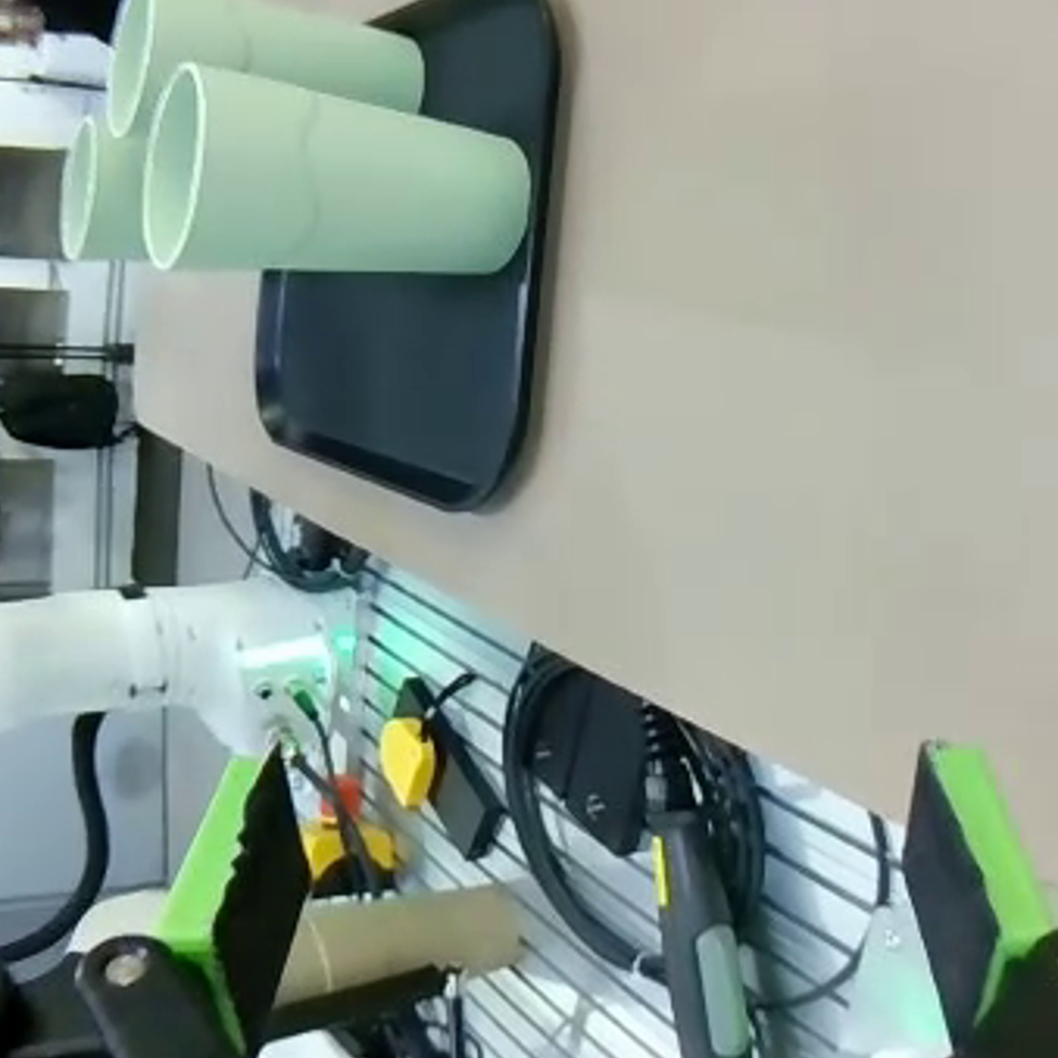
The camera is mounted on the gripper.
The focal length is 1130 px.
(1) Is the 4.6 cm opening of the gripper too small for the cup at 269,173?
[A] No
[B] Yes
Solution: B
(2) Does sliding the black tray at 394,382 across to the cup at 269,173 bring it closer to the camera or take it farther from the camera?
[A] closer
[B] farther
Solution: A
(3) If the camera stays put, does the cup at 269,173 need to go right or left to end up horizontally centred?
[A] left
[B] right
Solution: B
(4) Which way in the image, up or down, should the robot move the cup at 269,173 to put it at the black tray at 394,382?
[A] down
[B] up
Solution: A
